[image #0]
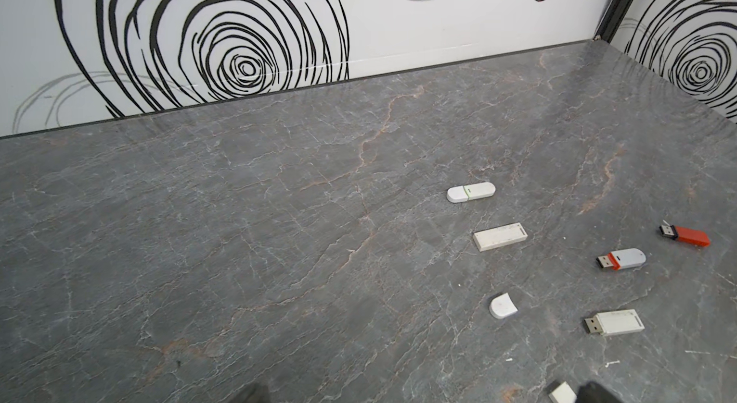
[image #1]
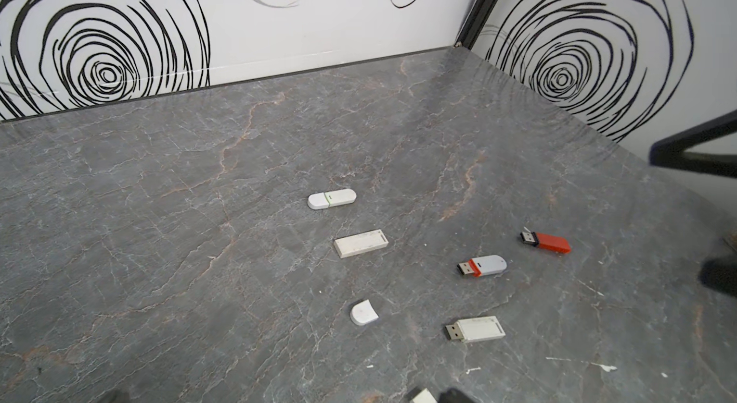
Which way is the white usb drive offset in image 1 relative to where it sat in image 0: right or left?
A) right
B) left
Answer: B
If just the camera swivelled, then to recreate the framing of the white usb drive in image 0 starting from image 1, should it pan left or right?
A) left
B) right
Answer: A
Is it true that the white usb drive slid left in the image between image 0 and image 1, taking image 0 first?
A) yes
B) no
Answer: A
